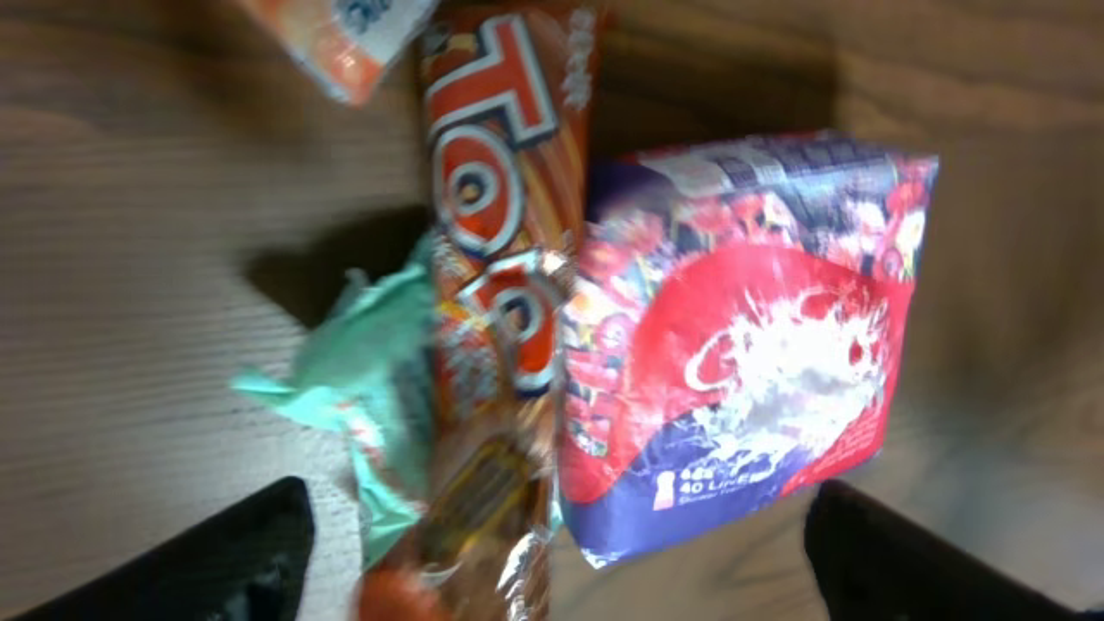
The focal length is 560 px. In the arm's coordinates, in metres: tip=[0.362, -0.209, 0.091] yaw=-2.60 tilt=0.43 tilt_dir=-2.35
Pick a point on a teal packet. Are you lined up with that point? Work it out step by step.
Teal packet: pixel (354, 388)
Spot straight below the gripper: (477, 395)
Error right in the picture ≈ -0.027 m
Error up in the picture ≈ -0.002 m
Picture right, in the arm's axes = (cos(yaw), sin(yaw)) = (cos(-2.60), sin(-2.60)) = (-0.857, -0.516)
Picture up, in the arm's axes = (-sin(yaw), cos(yaw)) = (0.516, -0.857)
Move = error right × picture right + error up × picture up = -0.027 × (-0.857, -0.516) + (-0.002) × (0.516, -0.857) = (0.022, 0.016) m
Target = tip + move = (0.362, -0.209) + (0.022, 0.016) = (0.384, -0.193) m
Length of the move = √(0.022² + 0.016²) = 0.027 m
Lined up (within 0.02 m)? 0.027 ≥ 0.02, so no
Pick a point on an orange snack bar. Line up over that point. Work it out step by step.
Orange snack bar: pixel (504, 259)
Spot straight below the gripper: (477, 395)
Error right in the picture ≈ 0.008 m
Error up in the picture ≈ 0.031 m
Picture right, in the arm's axes = (cos(yaw), sin(yaw)) = (cos(-2.60), sin(-2.60)) = (-0.857, -0.516)
Picture up, in the arm's axes = (-sin(yaw), cos(yaw)) = (0.516, -0.857)
Move = error right × picture right + error up × picture up = 0.008 × (-0.857, -0.516) + 0.031 × (0.516, -0.857) = (0.009, -0.031) m
Target = tip + move = (0.362, -0.209) + (0.009, -0.031) = (0.371, -0.240) m
Length of the move = √(0.009² + (-0.031)²) = 0.032 m
Lined up before moving (within 0.02 m)? 0.032 ≥ 0.02, so no
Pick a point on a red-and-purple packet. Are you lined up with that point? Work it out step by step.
Red-and-purple packet: pixel (751, 337)
Spot straight below the gripper: (477, 395)
Error right in the picture ≈ 0.078 m
Error up in the picture ≈ 0.005 m
Picture right, in the arm's axes = (cos(yaw), sin(yaw)) = (cos(-2.60), sin(-2.60)) = (-0.857, -0.516)
Picture up, in the arm's axes = (-sin(yaw), cos(yaw)) = (0.516, -0.857)
Move = error right × picture right + error up × picture up = 0.078 × (-0.857, -0.516) + 0.005 × (0.516, -0.857) = (-0.064, -0.045) m
Target = tip + move = (0.362, -0.209) + (-0.064, -0.045) = (0.298, -0.254) m
Length of the move = √((-0.064)² + (-0.045)²) = 0.078 m
Lined up (within 0.02 m)? 0.078 ≥ 0.02, so no
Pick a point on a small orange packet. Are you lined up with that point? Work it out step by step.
Small orange packet: pixel (337, 37)
Spot straight below the gripper: (477, 395)
Error right in the picture ≈ -0.020 m
Error up in the picture ≈ 0.079 m
Picture right, in the arm's axes = (cos(yaw), sin(yaw)) = (cos(-2.60), sin(-2.60)) = (-0.857, -0.516)
Picture up, in the arm's axes = (-sin(yaw), cos(yaw)) = (0.516, -0.857)
Move = error right × picture right + error up × picture up = -0.020 × (-0.857, -0.516) + 0.079 × (0.516, -0.857) = (0.058, -0.057) m
Target = tip + move = (0.362, -0.209) + (0.058, -0.057) = (0.420, -0.266) m
Length of the move = √(0.058² + (-0.057)²) = 0.081 m
Lined up (within 0.02 m)? 0.081 ≥ 0.02, so no
